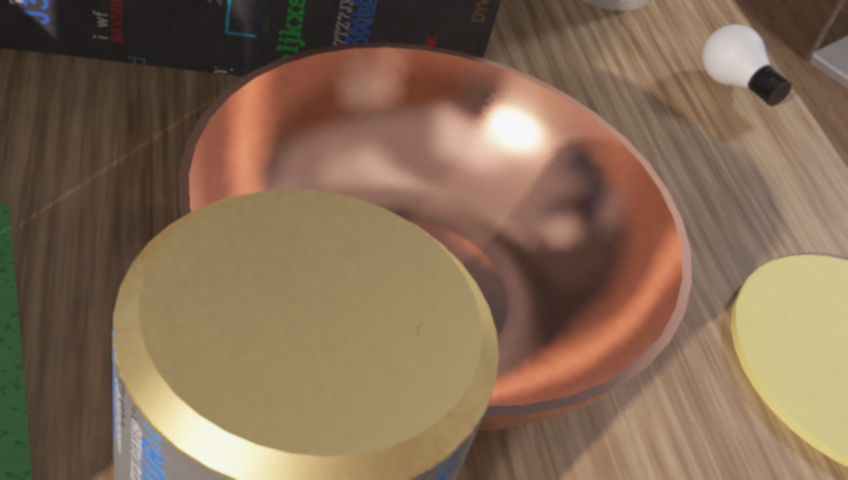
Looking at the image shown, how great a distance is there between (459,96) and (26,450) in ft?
0.63

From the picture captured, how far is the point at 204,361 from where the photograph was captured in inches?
6.24

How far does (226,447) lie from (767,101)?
37.0 centimetres

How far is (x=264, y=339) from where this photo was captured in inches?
6.45

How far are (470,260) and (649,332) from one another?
0.248ft

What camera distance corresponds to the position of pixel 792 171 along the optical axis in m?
0.44

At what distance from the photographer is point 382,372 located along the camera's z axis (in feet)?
0.54

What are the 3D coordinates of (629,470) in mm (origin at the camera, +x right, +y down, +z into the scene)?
(64, 71, 312)

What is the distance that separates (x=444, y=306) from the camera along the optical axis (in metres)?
0.18

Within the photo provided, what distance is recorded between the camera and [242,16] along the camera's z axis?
0.39m

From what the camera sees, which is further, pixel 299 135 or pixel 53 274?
pixel 299 135

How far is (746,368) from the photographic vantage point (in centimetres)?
35.0

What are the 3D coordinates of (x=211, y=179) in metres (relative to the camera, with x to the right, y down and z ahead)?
(-0.066, -0.019, 0.315)

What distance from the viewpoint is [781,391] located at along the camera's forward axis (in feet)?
1.12

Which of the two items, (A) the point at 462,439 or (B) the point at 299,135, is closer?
(A) the point at 462,439

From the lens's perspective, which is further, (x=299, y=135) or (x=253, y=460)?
(x=299, y=135)

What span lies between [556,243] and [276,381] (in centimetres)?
21.3
